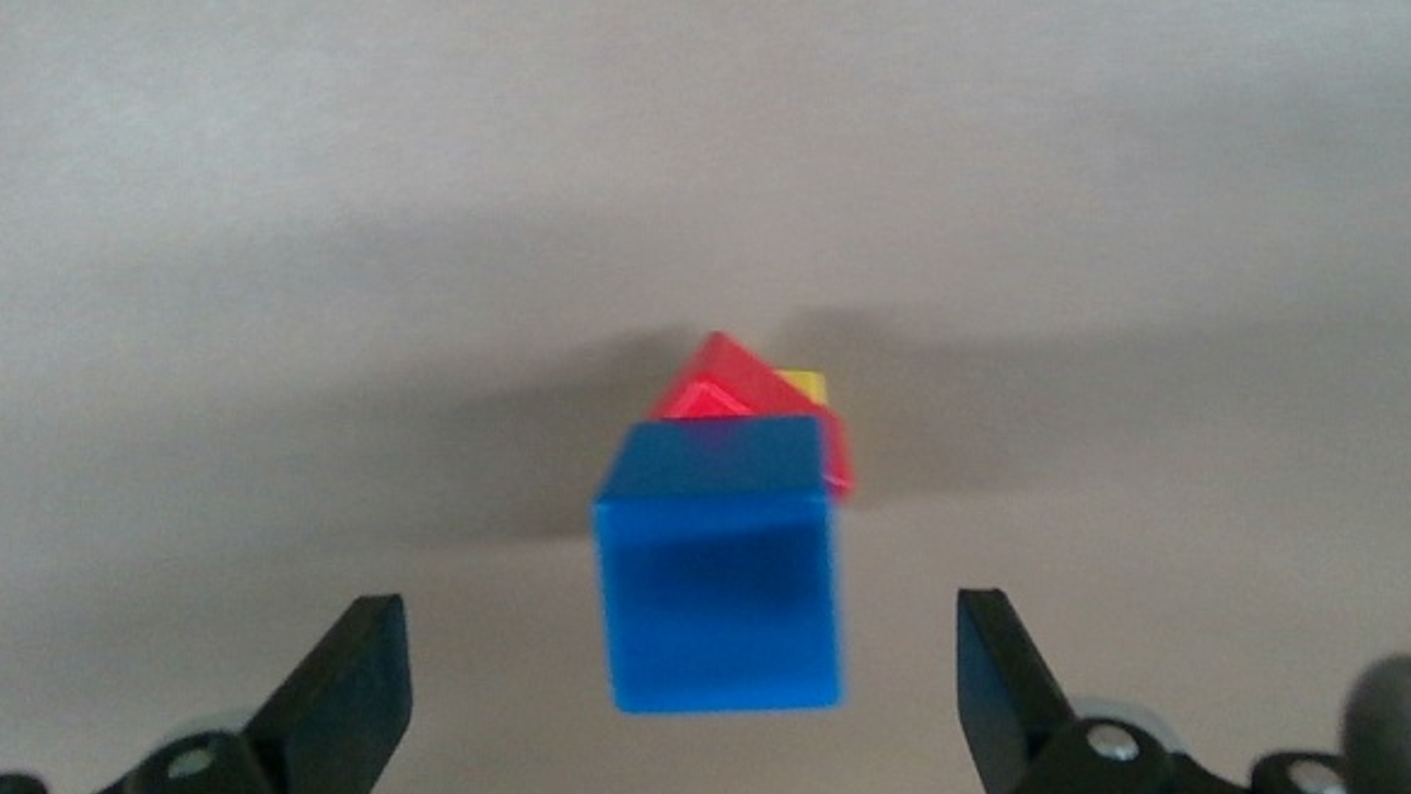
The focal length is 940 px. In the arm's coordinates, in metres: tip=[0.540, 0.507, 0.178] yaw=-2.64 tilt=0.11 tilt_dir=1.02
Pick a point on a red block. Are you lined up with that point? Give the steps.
Red block: at (744, 394)
Spot straight below the gripper: (693, 569)
Offset right in the image ≈ 0.004 m
Offset up in the image ≈ 0.014 m
Image right, in the arm's axes = (cos(yaw), sin(yaw)) = (cos(-2.64), sin(-2.64)) = (-0.877, -0.481)
Image up, in the arm's axes = (-sin(yaw), cos(yaw)) = (0.481, -0.877)
Move = offset right × image right + offset up × image up = 0.004 × (-0.877, -0.481) + 0.014 × (0.481, -0.877) = (0.003, -0.014) m
New position = tip + move = (0.540, 0.507) + (0.003, -0.014) = (0.543, 0.493) m
Distance to move = √(0.003² + (-0.014)²) = 0.014 m
Lined up (within 0.02 m)? 0.014 < 0.02, so yes
